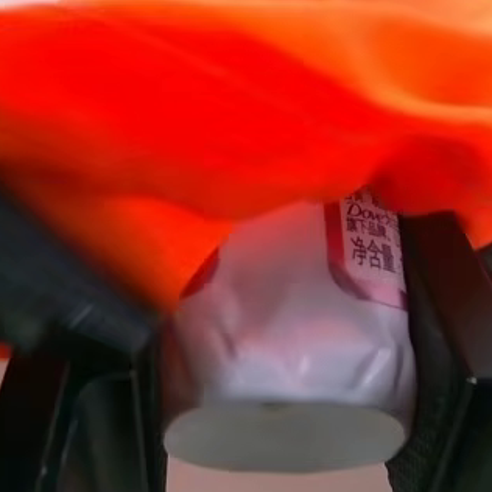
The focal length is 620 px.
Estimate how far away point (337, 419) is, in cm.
6.2
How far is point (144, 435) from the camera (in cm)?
6.3
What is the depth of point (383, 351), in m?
0.06
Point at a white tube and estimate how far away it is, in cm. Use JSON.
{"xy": [290, 363], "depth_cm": 6.0}
